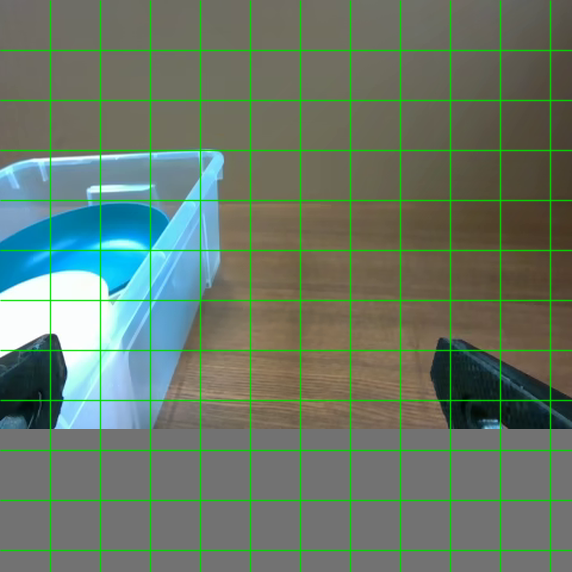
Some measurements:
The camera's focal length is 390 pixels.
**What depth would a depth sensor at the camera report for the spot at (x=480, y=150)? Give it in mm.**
Roughly 575 millimeters from the viewpoint.

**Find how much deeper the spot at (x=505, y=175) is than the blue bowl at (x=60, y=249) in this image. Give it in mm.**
About 155 millimeters further away.

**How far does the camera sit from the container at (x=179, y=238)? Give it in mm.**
Roughly 259 millimeters.

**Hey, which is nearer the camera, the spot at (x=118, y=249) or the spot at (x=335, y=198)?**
The closer one is the spot at (x=118, y=249).

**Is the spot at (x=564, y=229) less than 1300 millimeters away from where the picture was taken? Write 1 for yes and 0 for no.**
1

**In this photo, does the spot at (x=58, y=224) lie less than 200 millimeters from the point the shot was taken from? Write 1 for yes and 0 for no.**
0

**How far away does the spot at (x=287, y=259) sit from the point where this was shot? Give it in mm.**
Somewhere near 463 millimeters.

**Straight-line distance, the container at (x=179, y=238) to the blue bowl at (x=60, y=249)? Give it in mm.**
Around 261 millimeters, point to point.

